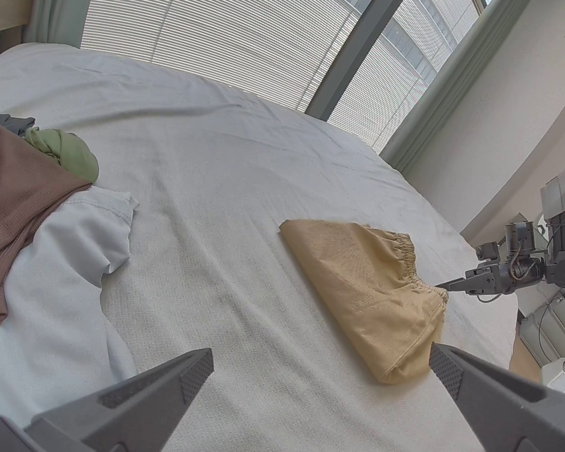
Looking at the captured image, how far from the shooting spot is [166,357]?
170 millimetres

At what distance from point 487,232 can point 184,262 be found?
2633 mm

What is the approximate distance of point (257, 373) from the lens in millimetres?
191

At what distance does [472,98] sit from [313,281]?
2237 mm

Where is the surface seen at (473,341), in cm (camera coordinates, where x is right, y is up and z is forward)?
(38.9, -24.2, 35.0)

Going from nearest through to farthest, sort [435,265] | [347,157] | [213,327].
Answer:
1. [213,327]
2. [435,265]
3. [347,157]

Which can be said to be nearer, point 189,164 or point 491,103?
point 189,164

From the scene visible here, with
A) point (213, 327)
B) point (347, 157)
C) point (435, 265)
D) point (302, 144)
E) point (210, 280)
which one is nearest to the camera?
point (213, 327)

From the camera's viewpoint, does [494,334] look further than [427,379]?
Yes

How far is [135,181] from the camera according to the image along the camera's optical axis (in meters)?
0.303

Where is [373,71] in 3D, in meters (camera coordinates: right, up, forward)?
(0.559, 1.016, 1.269)

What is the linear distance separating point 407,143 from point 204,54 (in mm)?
1588

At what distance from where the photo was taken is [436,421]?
0.642 feet

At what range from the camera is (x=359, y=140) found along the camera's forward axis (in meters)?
1.501

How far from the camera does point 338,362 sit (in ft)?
0.756

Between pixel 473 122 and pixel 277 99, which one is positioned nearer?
pixel 277 99

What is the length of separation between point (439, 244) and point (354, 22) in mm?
1353

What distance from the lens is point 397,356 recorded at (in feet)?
0.715

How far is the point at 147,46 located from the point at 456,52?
201.4cm

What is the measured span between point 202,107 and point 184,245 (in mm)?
502

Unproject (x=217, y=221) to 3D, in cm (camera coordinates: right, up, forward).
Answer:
(-8.9, 0.7, 31.7)

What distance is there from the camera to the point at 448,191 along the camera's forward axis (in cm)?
163.9

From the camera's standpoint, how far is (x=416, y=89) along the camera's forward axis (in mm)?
1438
